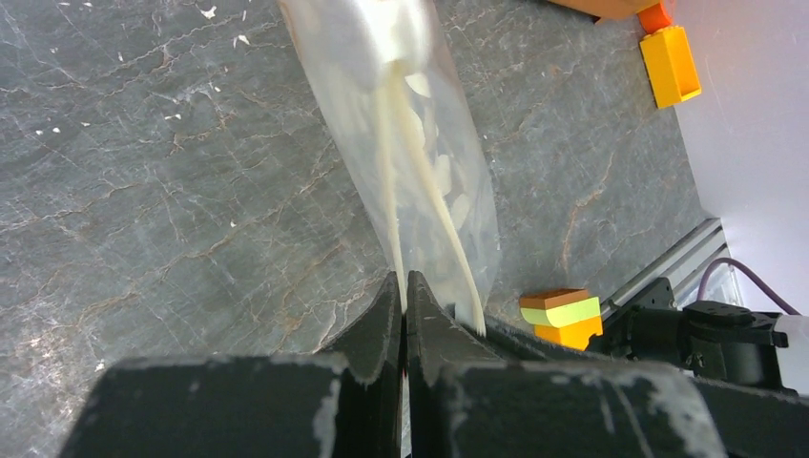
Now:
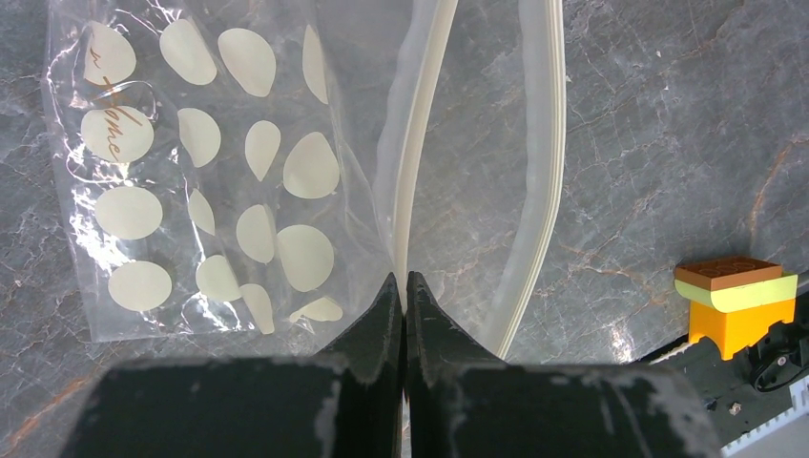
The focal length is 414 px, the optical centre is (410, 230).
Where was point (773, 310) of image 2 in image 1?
[588, 325]
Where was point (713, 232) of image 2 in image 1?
[540, 269]
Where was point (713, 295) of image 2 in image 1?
[547, 313]
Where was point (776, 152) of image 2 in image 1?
[569, 211]
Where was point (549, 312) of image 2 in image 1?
hidden
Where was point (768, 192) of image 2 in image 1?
[570, 240]
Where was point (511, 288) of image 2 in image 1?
hidden
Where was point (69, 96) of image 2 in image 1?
out of view
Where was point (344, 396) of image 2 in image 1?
on the gripper
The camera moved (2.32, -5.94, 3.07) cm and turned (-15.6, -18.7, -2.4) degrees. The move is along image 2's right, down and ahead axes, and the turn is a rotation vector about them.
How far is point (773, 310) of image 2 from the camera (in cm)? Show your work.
Match in image 1: (588, 325)
Lens distortion: small
Corrected for the turn = (588, 325) rotated by (15.6, 18.7, 2.4) degrees = (770, 230)
Parallax in y = 230 - 310 = -80 px
Pixels from centre = 230 - 230 = 0 px
Depth = (focal length * move down - pixels from centre * move ahead) / parallax = (414 * (-5.94) - 0 * 3.07) / (-80) = (-2459.16 - 0) / (-80) = -2459.16 / (-80) = 30.7 cm
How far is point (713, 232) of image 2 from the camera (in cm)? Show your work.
Match in image 1: (540, 269)
Lens distortion: small
Corrected for the turn = (540, 269) rotated by (15.6, 18.7, 2.4) degrees = (716, 161)
Parallax in y = 161 - 232 = -71 px
Pixels from centre = 161 - 230 = -69 px
Depth = (focal length * move down - pixels from centre * move ahead) / parallax = (414 * (-5.94) - (-69) * 3.07) / (-71) = (-2459.16 - (-211.83)) / (-71) = -2247.33 / (-71) = 31.7 cm
